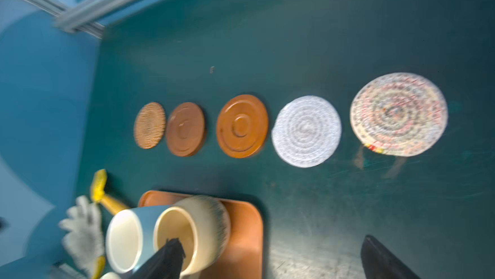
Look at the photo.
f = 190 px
Query: what depth is the patterned coaster at 398,108 at
Roughly is fine.
Result: 0.25 m
Query: For the patterned coaster at 398,108, what's the left/right correction for the gripper? Roughly is fine.
Result: Right by 0.18 m
Query: If I want the jaws centered on the patterned coaster at 398,108 vertically in the wrist view, how far up or down do I go? Roughly is fine.
Result: Up by 0.01 m
